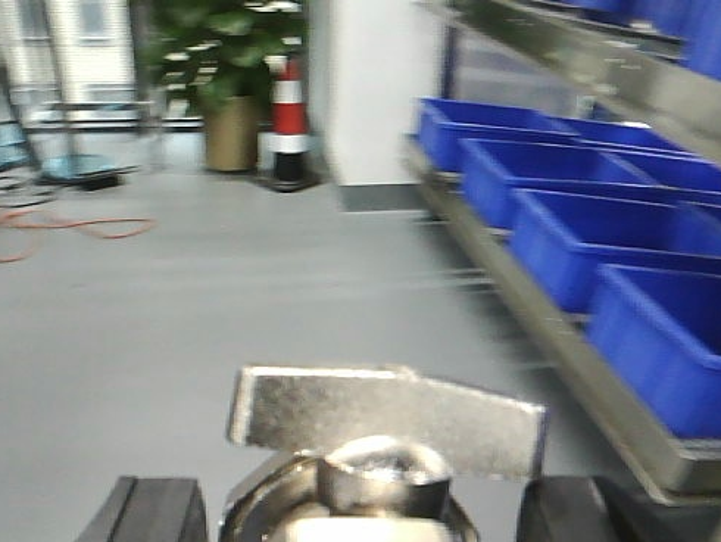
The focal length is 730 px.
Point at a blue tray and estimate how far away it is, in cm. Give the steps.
Position in the image: (490, 162)
Edge pixels: (463, 182), (657, 193)
Span in the image = √((657 − 463)² + (193 − 182)²) = 194 px
Physical span ≈ 53.1 cm
Depth = focal length × physical span ÷ span in the image = 730 × 53.1 ÷ 194 = 199.8 cm
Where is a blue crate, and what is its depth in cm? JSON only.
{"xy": [664, 317], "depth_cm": 125.4}
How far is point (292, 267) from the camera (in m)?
2.521
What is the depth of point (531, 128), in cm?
262.8
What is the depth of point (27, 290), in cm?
234.2
